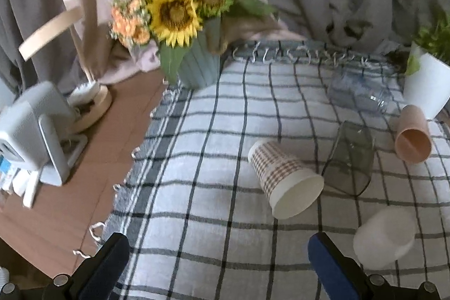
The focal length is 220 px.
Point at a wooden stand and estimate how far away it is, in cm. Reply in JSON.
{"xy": [90, 102], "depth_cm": 48.0}
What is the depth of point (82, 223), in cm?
32.1
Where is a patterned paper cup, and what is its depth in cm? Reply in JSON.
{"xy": [283, 180], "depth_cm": 23.4}
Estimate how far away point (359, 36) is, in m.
0.39
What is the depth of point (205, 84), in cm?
47.3
